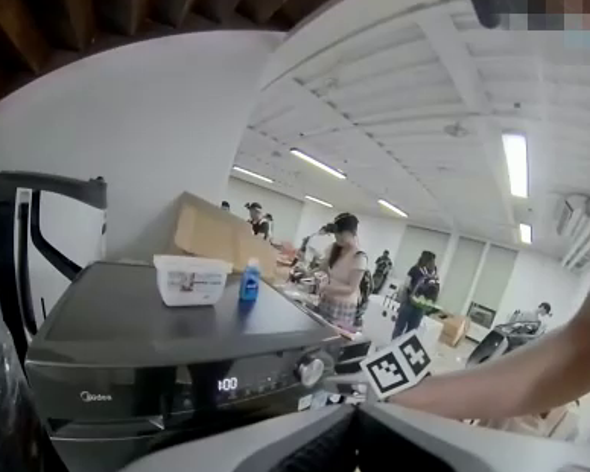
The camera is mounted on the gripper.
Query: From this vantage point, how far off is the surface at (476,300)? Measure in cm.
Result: ~338.2 cm
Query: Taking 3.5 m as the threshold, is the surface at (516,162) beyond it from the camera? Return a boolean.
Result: False
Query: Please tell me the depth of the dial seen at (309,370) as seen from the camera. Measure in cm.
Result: ~41.2 cm
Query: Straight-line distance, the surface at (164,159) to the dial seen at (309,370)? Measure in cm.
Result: ~159.6 cm
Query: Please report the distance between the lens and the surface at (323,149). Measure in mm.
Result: ~4166 mm
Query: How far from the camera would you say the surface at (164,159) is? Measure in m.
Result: ~1.489 m
